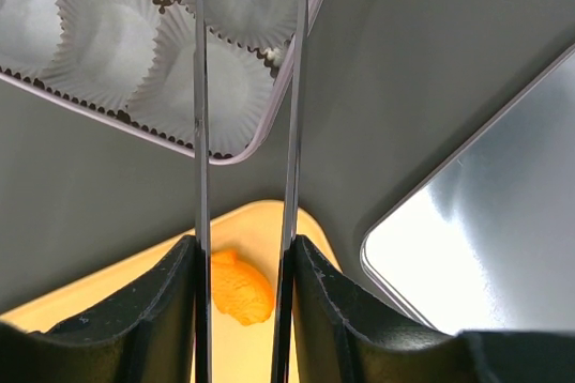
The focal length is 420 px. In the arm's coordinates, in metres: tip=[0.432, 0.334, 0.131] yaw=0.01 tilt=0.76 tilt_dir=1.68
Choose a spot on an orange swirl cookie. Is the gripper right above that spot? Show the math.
Orange swirl cookie: pixel (241, 291)
Going straight down, the gripper lands at: (264, 200)
Offset right in the picture ≈ -0.012 m
Offset up in the picture ≈ -0.054 m
Picture right, in the arm's axes = (cos(yaw), sin(yaw)) = (cos(0.01), sin(0.01)) = (1.000, 0.010)
Picture up, in the arm's axes = (-sin(yaw), cos(yaw)) = (-0.010, 1.000)
Move = offset right × picture right + offset up × picture up = -0.012 × (1.000, 0.010) + (-0.054) × (-0.010, 1.000) = (-0.011, -0.054) m
New position = tip + move = (0.432, 0.334) + (-0.011, -0.054) = (0.421, 0.280) m
Distance to move = √((-0.011)² + (-0.054)²) = 0.055 m
Lined up (within 0.02 m)? 0.055 ≥ 0.02, so no
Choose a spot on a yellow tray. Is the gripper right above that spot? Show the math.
Yellow tray: pixel (251, 229)
Going straight down, the gripper lands at: (264, 200)
Offset right in the picture ≈ -0.008 m
Offset up in the picture ≈ -0.019 m
Picture right, in the arm's axes = (cos(yaw), sin(yaw)) = (cos(0.01), sin(0.01)) = (1.000, 0.010)
Picture up, in the arm's axes = (-sin(yaw), cos(yaw)) = (-0.010, 1.000)
Move = offset right × picture right + offset up × picture up = -0.008 × (1.000, 0.010) + (-0.019) × (-0.010, 1.000) = (-0.008, -0.019) m
New position = tip + move = (0.432, 0.334) + (-0.008, -0.019) = (0.424, 0.315) m
Distance to move = √((-0.008)² + (-0.019)²) = 0.021 m
Lined up (within 0.02 m)? 0.021 ≥ 0.02, so no
